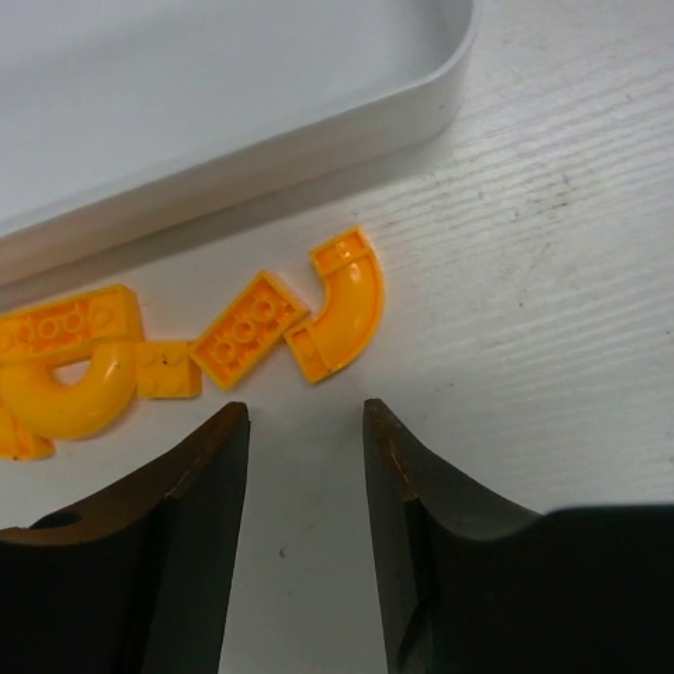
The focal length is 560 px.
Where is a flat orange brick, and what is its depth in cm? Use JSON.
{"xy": [247, 329], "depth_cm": 15.4}
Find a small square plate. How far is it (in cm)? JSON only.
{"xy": [169, 371], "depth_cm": 15.7}
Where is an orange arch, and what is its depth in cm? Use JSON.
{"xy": [69, 392], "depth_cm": 16.0}
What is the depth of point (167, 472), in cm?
9.5
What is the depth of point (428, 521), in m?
0.070
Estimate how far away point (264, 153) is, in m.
0.130
